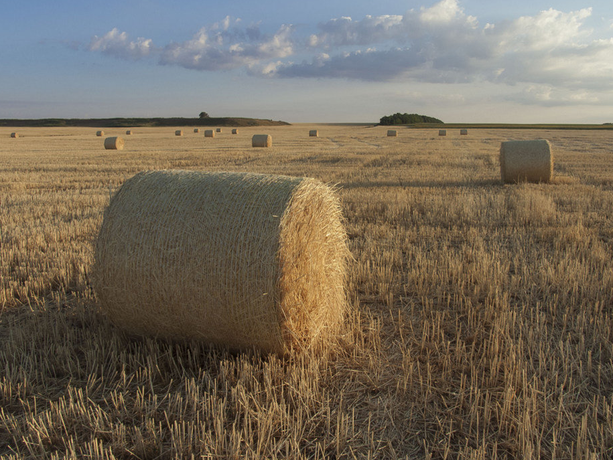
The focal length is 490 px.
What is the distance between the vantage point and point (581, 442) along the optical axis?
8.64 feet

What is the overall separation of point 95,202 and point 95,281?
666 centimetres

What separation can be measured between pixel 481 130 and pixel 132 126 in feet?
173

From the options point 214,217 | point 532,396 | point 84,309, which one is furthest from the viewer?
point 84,309

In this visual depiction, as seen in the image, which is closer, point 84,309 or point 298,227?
point 298,227

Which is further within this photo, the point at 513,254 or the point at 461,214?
the point at 461,214

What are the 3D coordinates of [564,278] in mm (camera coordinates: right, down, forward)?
(2689, 502, 5141)

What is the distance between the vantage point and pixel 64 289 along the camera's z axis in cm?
510

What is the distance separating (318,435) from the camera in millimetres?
2782

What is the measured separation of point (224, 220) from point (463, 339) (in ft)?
6.92

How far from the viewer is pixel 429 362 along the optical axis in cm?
359

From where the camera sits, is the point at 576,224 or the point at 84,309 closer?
the point at 84,309

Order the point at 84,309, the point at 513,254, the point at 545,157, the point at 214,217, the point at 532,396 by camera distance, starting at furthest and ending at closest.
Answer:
the point at 545,157
the point at 513,254
the point at 84,309
the point at 214,217
the point at 532,396

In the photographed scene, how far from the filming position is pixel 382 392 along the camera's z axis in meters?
3.23

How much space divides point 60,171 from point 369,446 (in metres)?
16.2

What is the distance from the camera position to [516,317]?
4294 mm

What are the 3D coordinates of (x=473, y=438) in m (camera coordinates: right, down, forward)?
(0.94, 1.17, 2.76)

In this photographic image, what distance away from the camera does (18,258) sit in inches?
236

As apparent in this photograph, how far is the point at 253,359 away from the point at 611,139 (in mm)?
40800

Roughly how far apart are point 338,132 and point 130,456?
54.3 m

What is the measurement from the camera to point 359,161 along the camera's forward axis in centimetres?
1873

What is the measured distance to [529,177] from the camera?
1248 cm

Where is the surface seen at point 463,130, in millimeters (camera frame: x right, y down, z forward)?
(16248, -10304, 50894)
